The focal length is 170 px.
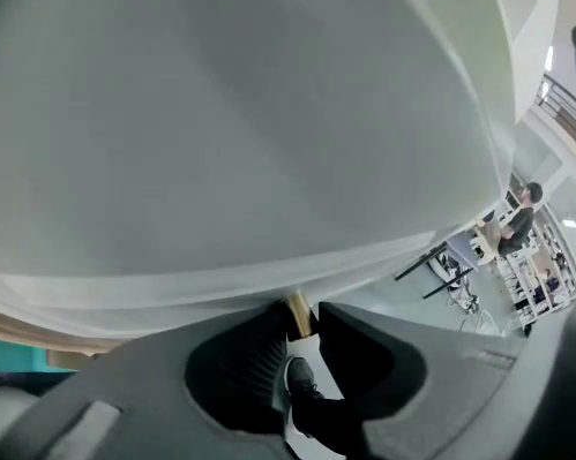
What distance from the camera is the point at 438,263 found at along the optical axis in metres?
1.112

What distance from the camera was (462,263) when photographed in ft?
2.357

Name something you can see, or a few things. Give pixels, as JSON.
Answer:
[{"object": "desk", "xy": [227, 100]}, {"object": "narrow tan strip", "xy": [297, 316]}]

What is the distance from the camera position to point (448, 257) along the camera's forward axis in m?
1.153

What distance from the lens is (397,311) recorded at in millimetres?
859

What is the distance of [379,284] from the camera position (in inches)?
36.94
